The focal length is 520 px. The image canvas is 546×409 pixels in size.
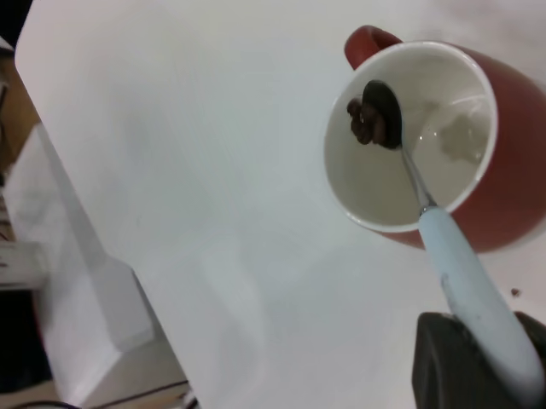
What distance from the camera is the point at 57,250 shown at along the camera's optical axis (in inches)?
48.88

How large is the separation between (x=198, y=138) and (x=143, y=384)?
914 mm

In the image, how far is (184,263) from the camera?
0.440 metres

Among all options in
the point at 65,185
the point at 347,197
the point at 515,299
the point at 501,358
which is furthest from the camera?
the point at 65,185

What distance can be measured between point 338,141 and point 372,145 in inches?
0.83

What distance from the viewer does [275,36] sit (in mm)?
387

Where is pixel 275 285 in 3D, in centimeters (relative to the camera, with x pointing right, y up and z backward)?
(0.4, -5.4, -36.8)

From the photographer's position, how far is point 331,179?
0.235m

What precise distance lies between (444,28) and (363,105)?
0.359 feet

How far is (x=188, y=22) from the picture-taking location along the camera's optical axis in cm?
46.2

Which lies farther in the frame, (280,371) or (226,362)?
(226,362)

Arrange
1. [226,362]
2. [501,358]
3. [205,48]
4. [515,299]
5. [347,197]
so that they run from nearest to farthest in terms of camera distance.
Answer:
[501,358] < [347,197] < [515,299] < [226,362] < [205,48]

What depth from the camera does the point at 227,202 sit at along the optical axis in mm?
409

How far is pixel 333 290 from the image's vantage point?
334mm

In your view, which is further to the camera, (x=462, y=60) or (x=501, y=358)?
(x=462, y=60)

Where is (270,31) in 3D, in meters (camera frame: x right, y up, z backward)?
(0.001, 0.134, -0.392)

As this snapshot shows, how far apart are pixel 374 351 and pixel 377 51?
6.77 inches

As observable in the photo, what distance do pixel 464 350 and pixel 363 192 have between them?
140mm

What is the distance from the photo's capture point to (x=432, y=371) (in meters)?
0.106

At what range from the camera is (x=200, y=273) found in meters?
0.424

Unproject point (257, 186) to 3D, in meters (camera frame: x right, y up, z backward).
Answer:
(-0.009, 0.018, -0.389)

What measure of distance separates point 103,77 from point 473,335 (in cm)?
52.7

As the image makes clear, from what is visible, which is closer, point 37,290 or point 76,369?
point 76,369
